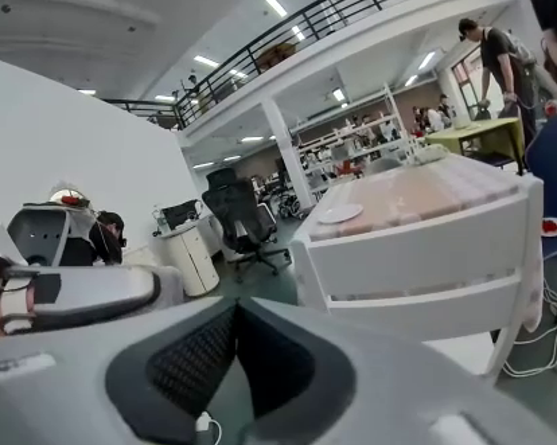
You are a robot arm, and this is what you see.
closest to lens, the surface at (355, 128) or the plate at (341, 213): The plate at (341, 213)
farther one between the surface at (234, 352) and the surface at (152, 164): The surface at (152, 164)
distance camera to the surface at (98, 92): 355 cm
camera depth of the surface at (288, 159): 380 cm
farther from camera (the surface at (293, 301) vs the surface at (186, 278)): The surface at (186, 278)
